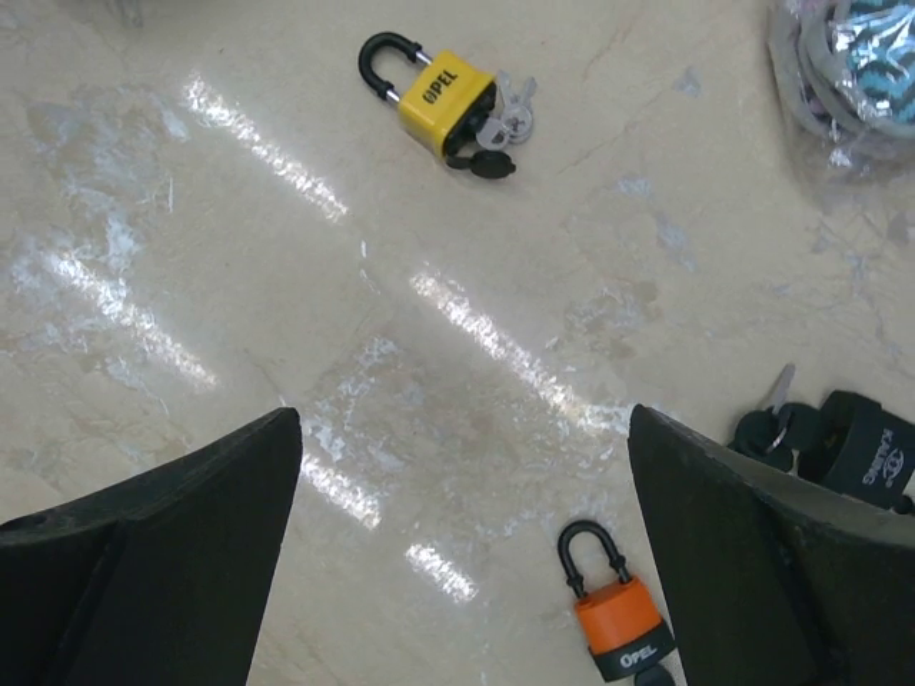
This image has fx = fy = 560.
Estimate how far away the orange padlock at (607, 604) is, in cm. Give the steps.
Physical size ~ 4.3 cm
Opposite edges: (578, 619), (645, 585)
Size in the image = sqrt((645 - 578)**2 + (619 - 585)**2) = 75 px
Depth = focal length * physical size / size in the image = 560 * 4.3 / 75 = 32.1 cm
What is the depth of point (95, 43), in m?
0.32
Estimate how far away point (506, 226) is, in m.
0.33
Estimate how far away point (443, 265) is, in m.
0.33
